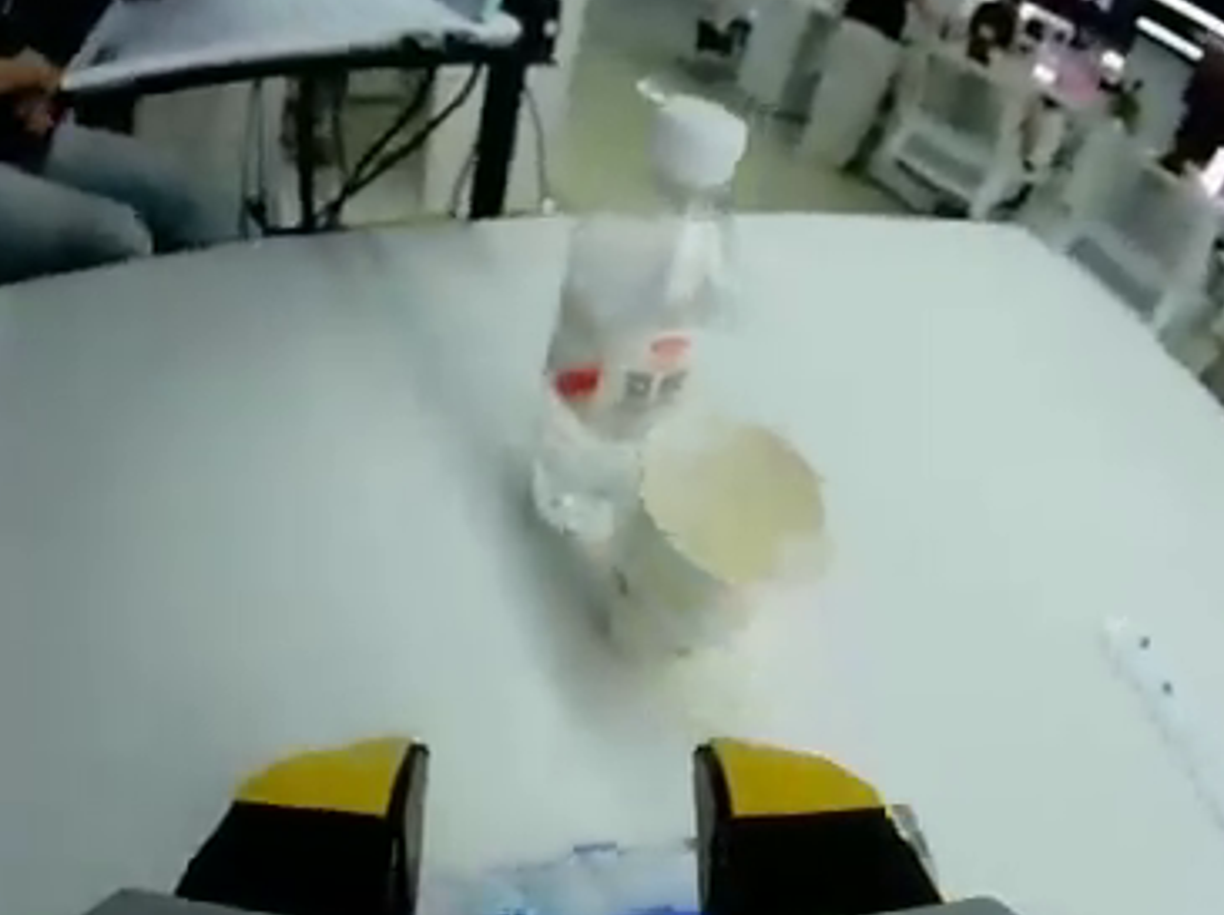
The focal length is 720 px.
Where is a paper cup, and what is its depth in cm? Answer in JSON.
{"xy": [722, 527], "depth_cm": 21.5}
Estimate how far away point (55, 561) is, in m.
0.244
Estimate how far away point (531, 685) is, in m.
0.250
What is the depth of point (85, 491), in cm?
27.3
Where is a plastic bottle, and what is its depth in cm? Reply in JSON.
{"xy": [648, 283], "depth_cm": 22.6}
